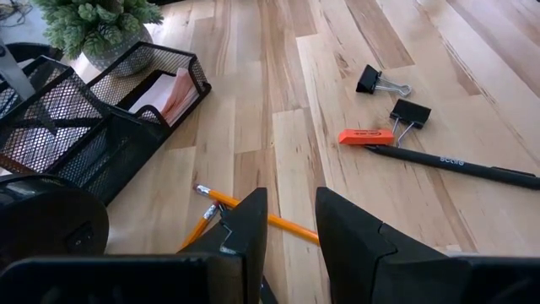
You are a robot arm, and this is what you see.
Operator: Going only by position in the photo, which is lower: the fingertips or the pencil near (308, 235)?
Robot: the pencil near (308, 235)
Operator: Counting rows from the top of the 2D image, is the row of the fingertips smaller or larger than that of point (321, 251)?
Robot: smaller
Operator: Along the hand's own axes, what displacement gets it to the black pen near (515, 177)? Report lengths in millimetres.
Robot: right 189 mm, then down 39 mm, then forward 106 mm
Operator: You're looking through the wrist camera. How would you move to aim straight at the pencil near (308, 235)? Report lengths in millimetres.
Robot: right 20 mm, then down 84 mm
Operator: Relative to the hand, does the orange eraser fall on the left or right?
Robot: right
